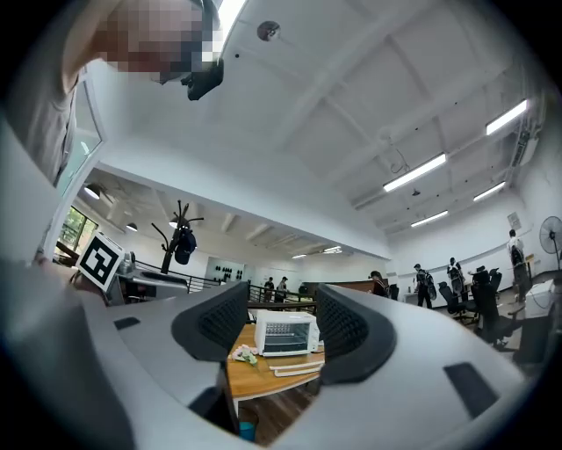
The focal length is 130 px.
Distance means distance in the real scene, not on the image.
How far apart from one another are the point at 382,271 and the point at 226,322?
6.020 metres

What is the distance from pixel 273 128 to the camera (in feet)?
7.069

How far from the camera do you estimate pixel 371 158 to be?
2.254m

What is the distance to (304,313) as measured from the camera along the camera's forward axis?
0.957 meters

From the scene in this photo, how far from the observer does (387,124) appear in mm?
1626

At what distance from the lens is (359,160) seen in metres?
2.363

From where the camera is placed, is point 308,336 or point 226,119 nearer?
point 308,336

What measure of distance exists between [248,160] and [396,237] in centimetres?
565.6

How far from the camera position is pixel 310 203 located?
253.2 cm

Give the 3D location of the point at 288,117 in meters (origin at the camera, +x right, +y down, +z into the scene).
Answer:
(0.134, -1.764, 1.923)

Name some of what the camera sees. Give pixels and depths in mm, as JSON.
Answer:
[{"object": "toaster oven", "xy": [286, 334], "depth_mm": 888}]

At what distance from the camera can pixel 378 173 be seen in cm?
253.1

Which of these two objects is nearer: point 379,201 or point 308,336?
point 308,336

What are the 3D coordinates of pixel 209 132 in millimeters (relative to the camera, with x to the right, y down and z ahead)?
(-1208, -1511, 1856)

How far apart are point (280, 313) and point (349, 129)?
285.6 cm

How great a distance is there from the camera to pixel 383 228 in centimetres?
404.9

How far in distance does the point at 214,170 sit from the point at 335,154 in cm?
228.7

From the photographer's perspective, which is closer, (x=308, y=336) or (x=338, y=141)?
(x=308, y=336)
